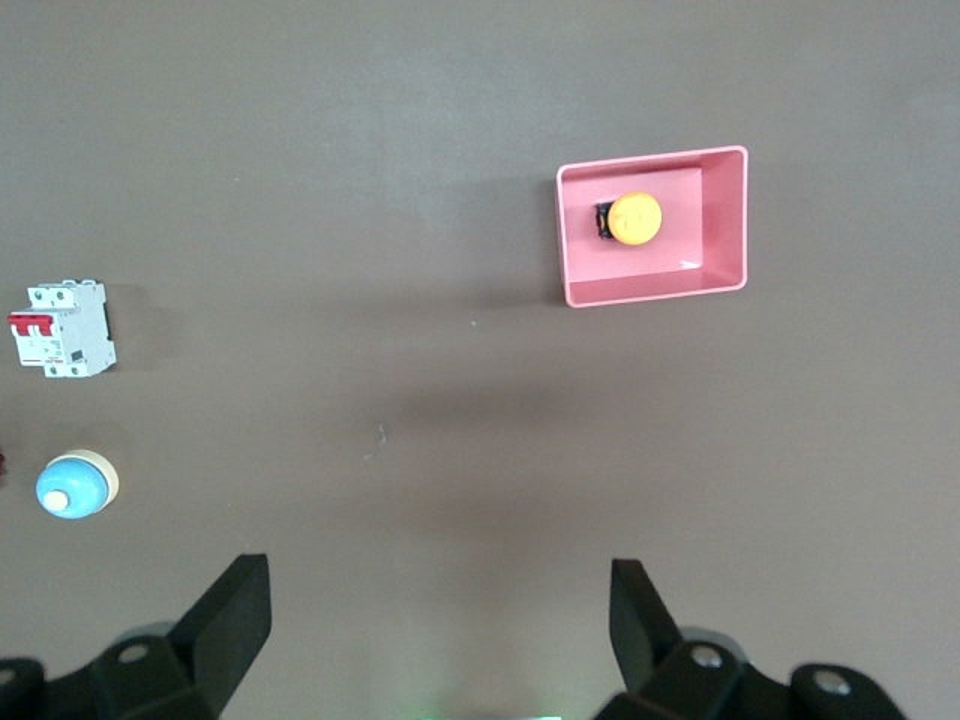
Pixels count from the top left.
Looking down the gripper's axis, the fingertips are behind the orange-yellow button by 11.0 inches.
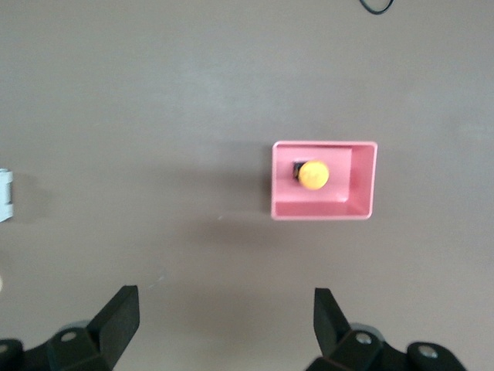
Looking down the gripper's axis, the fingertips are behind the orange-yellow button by 9.4 inches.
